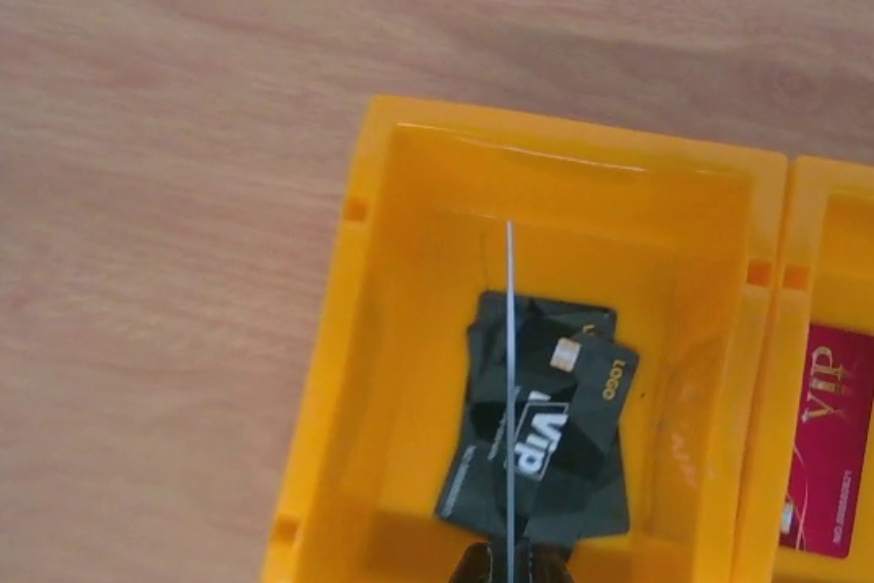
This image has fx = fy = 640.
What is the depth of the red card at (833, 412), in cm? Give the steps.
Physical span ≈ 8.3 cm
Endpoints: (813, 551), (846, 332)
Span in the image = √((846 - 813)² + (551 - 332)²) = 221 px
Depth = focal length · physical span / span in the image = 640 · 8.3 / 221 = 24.0 cm
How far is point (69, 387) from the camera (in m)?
0.25
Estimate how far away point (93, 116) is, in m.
0.26
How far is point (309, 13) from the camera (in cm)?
26.1
